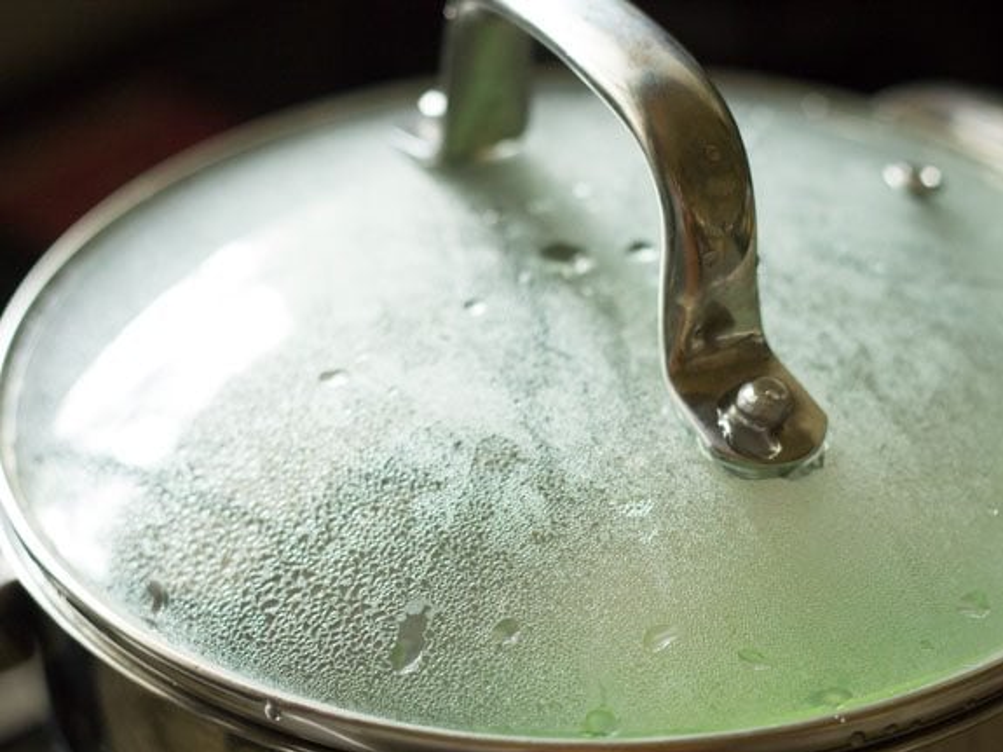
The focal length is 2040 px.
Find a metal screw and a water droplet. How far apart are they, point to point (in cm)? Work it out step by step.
Metal screw: at (757, 417), depth ≈ 35.7 cm
Water droplet: at (410, 637), depth ≈ 33.2 cm
Gap across the image ≈ 6.9 cm
Depth gap = 35.7 - 33.2 = 2.5 cm
Straight-line distance = √(gap across the image² + depth gap²) = √(6.9² + 2.5²) = 7.3 cm
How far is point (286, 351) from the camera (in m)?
0.388
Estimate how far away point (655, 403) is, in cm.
37.2
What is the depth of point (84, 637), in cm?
34.1
